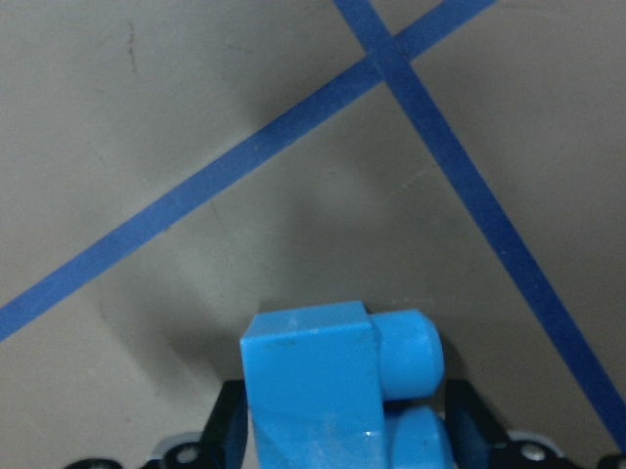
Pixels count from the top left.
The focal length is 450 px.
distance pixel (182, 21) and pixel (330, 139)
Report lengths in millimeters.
63 millimeters.
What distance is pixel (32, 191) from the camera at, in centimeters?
15.7 centimeters.
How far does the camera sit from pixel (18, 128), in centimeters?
15.5 centimeters.
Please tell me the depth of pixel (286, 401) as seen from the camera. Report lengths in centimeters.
12.8 centimeters.
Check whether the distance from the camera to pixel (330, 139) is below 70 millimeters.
No.
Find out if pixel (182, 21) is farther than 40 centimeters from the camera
No.
